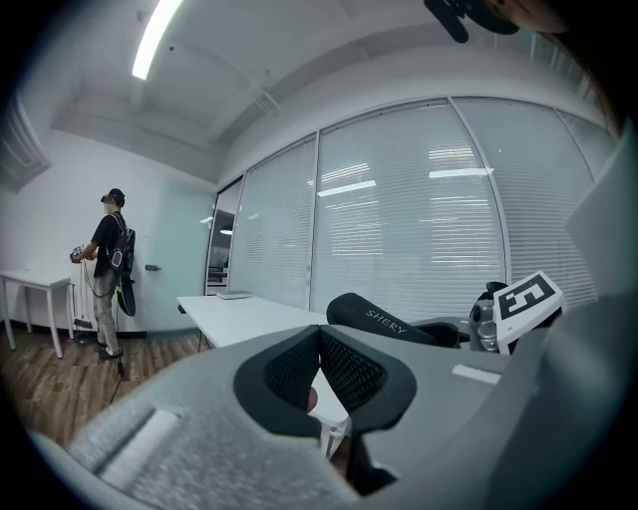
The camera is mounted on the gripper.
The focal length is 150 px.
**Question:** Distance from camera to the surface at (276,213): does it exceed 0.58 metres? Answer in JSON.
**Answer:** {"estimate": true}

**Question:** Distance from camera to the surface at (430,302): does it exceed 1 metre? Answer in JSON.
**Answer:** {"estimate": false}

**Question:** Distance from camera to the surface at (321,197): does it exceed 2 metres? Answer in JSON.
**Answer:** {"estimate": false}

